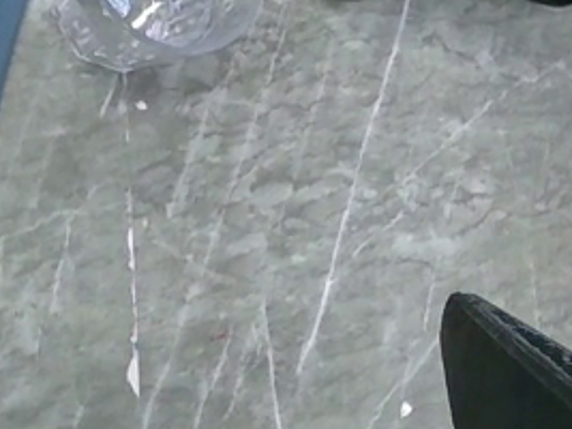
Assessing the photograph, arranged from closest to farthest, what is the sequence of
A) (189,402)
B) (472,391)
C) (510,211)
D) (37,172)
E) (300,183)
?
(472,391) < (37,172) < (189,402) < (300,183) < (510,211)

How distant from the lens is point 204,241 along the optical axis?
1.496 feet

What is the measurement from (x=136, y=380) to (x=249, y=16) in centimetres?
21.1

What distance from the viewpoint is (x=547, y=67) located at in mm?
593

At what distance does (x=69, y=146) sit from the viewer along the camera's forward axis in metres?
0.420

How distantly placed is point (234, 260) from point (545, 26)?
0.291m

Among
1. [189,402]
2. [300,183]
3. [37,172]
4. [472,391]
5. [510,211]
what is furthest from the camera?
[510,211]

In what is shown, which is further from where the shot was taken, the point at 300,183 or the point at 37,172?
the point at 300,183

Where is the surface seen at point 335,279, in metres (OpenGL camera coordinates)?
(0.028, -0.039, -0.498)

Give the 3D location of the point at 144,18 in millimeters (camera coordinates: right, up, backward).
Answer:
(-75, 103, -437)

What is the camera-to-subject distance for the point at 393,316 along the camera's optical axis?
51.9 cm

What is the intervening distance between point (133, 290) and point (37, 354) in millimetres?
59

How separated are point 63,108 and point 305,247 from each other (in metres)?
0.160

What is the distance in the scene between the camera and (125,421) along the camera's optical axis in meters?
0.431

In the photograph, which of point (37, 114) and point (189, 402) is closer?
point (37, 114)

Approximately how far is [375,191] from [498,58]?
13.7 centimetres

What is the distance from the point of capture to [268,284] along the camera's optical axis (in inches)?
18.72

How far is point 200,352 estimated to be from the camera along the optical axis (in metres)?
0.453

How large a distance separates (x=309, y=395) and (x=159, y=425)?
0.093 metres

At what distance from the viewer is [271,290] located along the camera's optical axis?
47.6cm

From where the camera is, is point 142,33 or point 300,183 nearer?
point 142,33

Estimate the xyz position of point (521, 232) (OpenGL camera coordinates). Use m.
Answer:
(0.158, -0.012, -0.575)

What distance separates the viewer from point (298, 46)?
1.609 ft
